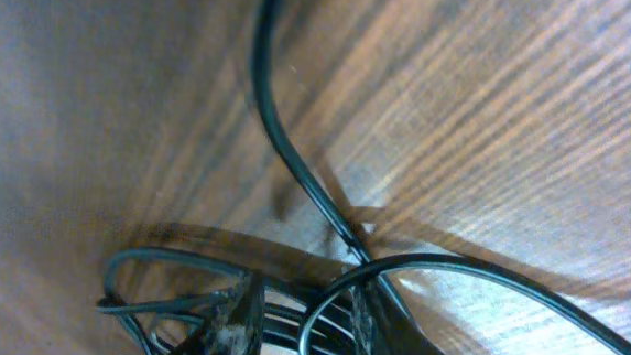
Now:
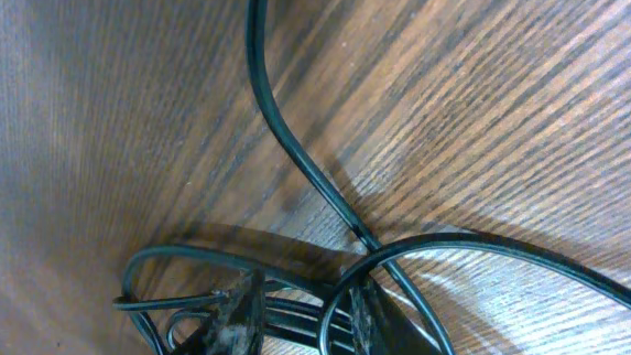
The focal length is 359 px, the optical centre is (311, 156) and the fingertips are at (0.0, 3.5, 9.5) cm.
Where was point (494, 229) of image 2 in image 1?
[479, 253]
